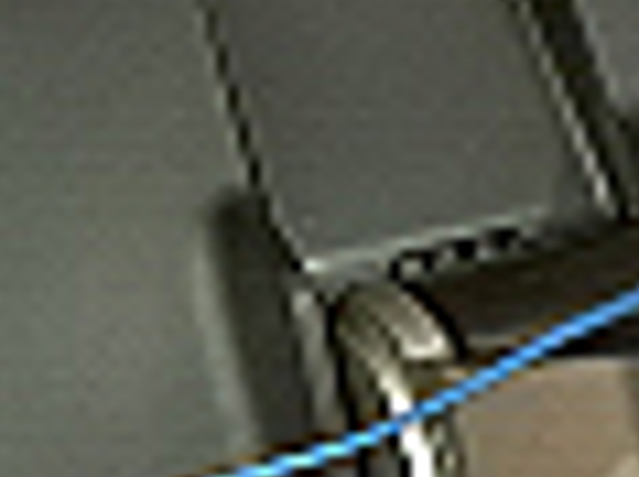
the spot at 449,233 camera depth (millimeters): 483
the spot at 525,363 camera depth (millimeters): 297
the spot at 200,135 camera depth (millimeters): 431
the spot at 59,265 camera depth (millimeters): 407
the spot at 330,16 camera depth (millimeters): 499
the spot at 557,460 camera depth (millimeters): 311
